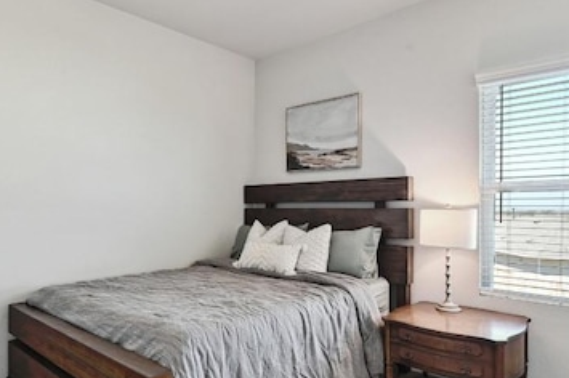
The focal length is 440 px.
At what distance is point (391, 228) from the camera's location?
10.6 ft

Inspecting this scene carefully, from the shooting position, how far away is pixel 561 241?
2.70 metres

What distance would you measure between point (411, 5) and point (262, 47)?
4.32ft

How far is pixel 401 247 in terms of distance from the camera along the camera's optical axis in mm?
3190

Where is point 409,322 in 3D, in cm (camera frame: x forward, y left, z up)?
(254, -69, -76)

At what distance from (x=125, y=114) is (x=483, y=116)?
8.02 feet

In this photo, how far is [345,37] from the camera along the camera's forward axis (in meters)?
3.70

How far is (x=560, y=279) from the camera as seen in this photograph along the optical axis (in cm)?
270

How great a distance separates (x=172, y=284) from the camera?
9.05ft

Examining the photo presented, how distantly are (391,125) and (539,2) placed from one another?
1102mm

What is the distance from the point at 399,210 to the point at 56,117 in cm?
242

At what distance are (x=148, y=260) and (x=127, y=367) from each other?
1.77m

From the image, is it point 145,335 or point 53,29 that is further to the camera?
point 53,29

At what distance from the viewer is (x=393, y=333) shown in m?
2.60

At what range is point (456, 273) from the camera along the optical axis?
3062 mm

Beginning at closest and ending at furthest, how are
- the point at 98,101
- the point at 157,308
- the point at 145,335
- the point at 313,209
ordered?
the point at 145,335
the point at 157,308
the point at 98,101
the point at 313,209

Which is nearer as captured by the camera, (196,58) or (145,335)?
(145,335)

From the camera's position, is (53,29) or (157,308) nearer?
(157,308)

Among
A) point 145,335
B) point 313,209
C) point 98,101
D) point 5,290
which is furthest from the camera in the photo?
point 313,209

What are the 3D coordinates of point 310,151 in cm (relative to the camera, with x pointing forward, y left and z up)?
(387, -20, 31)

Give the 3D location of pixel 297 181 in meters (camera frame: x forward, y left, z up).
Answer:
(3.97, -0.09, 0.06)

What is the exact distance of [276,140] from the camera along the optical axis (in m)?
4.15

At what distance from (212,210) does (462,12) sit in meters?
2.38
